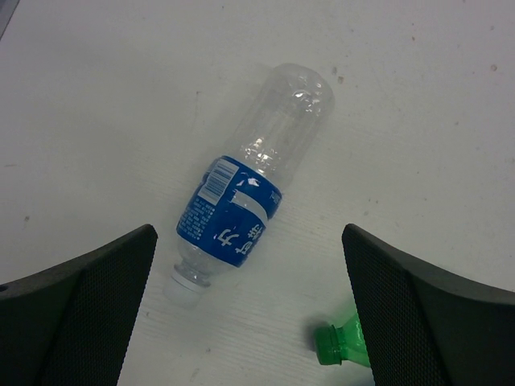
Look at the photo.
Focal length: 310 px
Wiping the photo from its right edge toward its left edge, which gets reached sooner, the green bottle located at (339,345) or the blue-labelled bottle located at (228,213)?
the green bottle
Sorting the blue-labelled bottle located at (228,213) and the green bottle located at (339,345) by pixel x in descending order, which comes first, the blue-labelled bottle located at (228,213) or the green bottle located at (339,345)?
the green bottle
